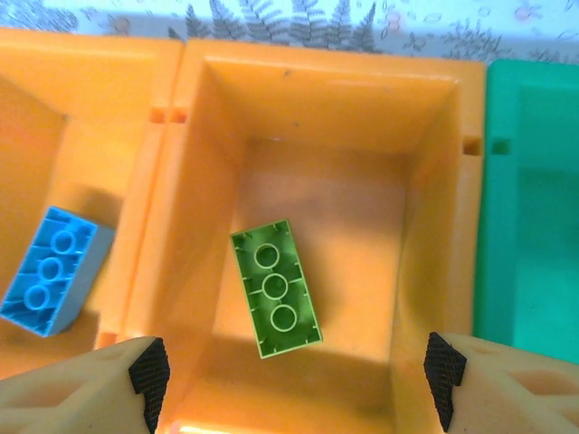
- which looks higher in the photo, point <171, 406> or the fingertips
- the fingertips
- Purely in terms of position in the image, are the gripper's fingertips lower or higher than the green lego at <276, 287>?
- lower
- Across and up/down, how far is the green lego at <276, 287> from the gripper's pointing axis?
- 0.9 cm left, 3.6 cm down
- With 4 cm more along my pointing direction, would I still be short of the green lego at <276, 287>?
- yes
